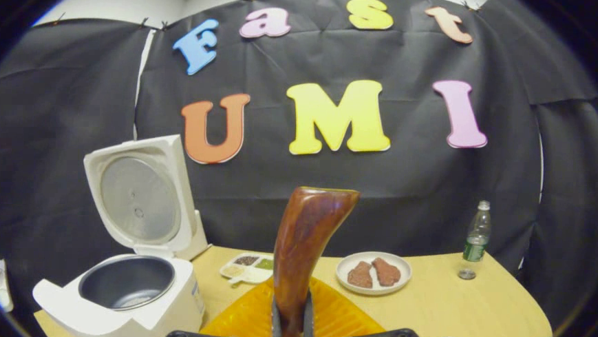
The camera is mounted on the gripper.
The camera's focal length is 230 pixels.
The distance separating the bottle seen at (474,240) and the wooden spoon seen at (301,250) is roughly 531 mm.
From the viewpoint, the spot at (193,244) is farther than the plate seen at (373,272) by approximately 140 mm.
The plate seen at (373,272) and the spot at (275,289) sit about 521 mm from each other.
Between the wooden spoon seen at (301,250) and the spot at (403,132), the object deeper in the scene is the spot at (403,132).
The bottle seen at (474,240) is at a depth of 377 mm.
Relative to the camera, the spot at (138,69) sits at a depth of 754 mm.
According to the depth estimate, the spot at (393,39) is 717 mm from the camera.
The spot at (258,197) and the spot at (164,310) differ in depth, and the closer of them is the spot at (164,310).
